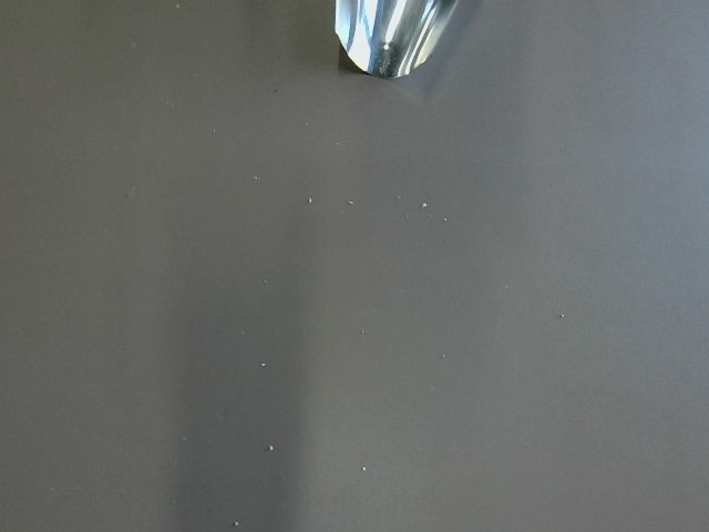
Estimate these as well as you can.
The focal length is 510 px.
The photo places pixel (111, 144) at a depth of 37.1 cm.
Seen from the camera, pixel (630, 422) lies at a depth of 34.8 cm.
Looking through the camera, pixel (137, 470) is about 36.1 cm away.
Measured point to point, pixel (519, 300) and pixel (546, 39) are 18.5 cm apart.
